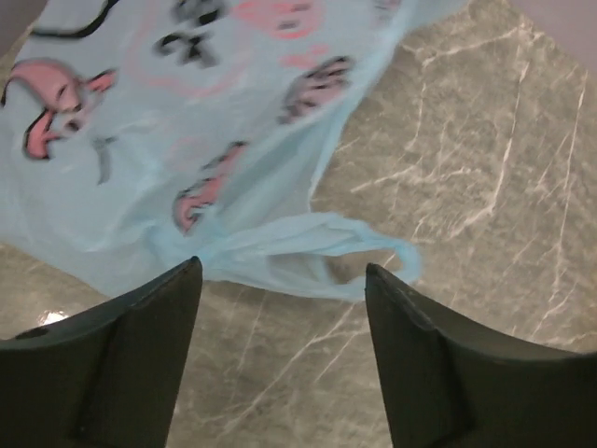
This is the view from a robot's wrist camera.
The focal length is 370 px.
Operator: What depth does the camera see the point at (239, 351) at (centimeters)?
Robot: Close to 31.9 centimeters.
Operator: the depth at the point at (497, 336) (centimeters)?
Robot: Its depth is about 7.9 centimeters.
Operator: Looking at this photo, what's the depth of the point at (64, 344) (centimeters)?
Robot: Roughly 6.6 centimeters from the viewpoint.
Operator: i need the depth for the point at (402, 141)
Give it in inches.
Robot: Roughly 15.4 inches.
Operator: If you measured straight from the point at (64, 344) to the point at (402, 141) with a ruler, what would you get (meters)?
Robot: 0.377 meters
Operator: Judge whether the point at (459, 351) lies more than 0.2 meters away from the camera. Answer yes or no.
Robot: no
